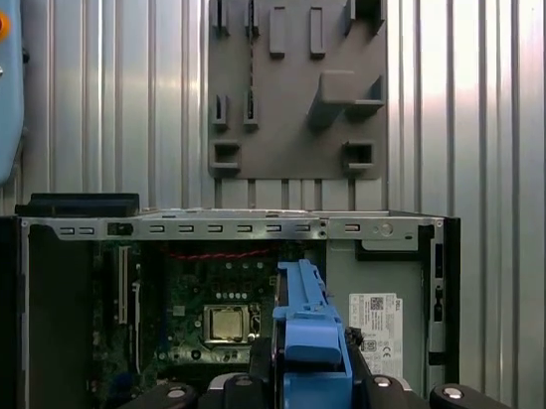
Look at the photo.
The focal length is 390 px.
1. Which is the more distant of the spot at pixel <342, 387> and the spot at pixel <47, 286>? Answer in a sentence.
When the spot at pixel <342, 387> and the spot at pixel <47, 286> are compared by camera distance, the farther is the spot at pixel <47, 286>.
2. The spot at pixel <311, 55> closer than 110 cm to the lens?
yes
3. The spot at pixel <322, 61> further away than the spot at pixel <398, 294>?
yes
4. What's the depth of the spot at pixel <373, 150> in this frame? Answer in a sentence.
Measured from the camera, the spot at pixel <373, 150> is 42.0 cm away.
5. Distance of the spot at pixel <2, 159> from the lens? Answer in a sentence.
Relative to the camera, the spot at pixel <2, 159> sits at a depth of 42.9 cm.
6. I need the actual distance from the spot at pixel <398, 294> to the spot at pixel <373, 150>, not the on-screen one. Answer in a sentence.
Measured in 3D, the distance from the spot at pixel <398, 294> to the spot at pixel <373, 150> is 17.0 cm.
